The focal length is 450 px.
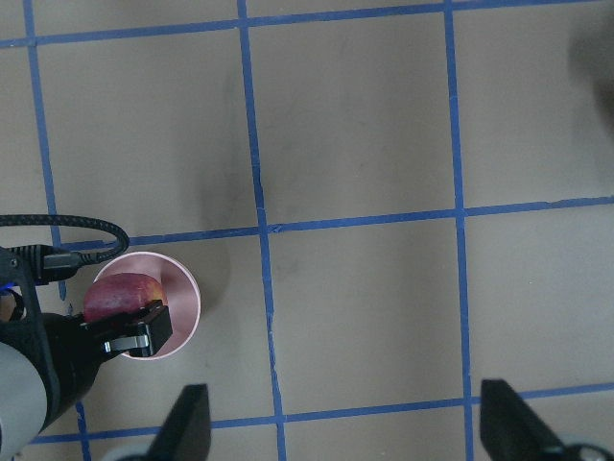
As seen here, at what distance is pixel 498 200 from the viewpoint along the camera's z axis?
0.532m

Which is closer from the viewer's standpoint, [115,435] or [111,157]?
[111,157]

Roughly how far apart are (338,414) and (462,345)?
6.96 inches

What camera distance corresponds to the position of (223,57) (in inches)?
19.98

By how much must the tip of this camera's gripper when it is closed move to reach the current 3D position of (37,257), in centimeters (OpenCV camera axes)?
(-20.6, -3.9, 15.8)

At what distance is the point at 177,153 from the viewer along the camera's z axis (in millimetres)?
517

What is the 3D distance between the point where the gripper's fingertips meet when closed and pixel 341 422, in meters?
0.435

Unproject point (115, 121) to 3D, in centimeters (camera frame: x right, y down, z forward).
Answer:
(-22.2, -12.7, 51.2)

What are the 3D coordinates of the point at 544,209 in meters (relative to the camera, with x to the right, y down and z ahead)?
(0.284, -0.027, 0.534)

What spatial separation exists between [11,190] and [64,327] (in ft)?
0.947

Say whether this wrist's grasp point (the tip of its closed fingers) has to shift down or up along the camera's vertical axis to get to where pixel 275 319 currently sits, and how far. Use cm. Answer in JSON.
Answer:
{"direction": "down", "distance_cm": 4.8}

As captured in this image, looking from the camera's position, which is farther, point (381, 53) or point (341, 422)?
point (341, 422)

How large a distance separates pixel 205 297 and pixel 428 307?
0.270m

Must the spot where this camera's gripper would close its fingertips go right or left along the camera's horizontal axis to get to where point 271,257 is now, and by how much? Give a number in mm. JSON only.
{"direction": "left", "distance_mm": 56}

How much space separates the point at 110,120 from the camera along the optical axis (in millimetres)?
512

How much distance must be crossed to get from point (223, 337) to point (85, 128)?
0.292 metres

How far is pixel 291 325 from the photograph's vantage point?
54.2 centimetres

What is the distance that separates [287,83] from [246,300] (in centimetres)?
25.9

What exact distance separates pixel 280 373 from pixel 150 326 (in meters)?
0.235

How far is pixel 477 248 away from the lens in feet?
1.762

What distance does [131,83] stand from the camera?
50.8 cm

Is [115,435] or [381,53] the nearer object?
[381,53]

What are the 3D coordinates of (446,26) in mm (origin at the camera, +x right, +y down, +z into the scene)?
(159, -236, 510)

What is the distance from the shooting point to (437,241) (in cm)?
53.5

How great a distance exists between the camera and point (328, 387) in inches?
21.68
